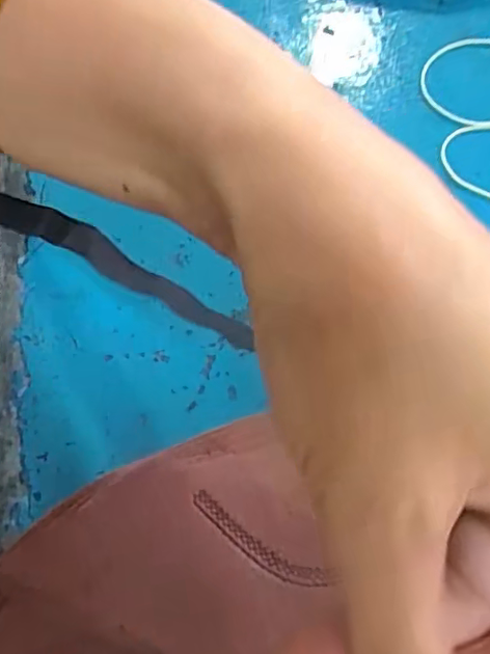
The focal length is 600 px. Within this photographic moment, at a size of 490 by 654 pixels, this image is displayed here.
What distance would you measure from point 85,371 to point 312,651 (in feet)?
0.455

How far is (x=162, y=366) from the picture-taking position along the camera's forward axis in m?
0.234

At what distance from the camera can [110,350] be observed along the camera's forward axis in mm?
236

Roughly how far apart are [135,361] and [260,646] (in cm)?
11.0

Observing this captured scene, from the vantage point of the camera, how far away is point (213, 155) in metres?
0.112

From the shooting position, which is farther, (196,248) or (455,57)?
(455,57)

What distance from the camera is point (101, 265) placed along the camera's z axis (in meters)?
0.214

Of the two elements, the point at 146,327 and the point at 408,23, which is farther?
the point at 408,23

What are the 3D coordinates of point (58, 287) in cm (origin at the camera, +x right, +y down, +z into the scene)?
(-7.8, -1.7, 24.9)

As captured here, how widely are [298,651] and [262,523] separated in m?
0.055

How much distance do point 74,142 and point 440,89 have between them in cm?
21.2

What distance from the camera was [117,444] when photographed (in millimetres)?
223

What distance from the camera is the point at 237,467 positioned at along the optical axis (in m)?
0.193

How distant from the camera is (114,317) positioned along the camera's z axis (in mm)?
242

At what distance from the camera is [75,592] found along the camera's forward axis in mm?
178

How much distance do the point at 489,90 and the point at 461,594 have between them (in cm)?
23.4

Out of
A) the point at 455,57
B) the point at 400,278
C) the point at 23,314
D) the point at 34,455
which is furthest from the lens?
the point at 455,57

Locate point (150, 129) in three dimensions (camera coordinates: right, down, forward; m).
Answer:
(-0.020, -0.041, 0.125)

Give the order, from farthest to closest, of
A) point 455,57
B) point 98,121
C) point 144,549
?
1. point 455,57
2. point 144,549
3. point 98,121

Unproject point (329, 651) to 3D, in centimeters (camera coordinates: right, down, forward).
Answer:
(1.8, 7.0, 13.0)

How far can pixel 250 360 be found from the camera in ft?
0.771

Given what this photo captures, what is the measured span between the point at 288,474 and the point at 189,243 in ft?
0.356
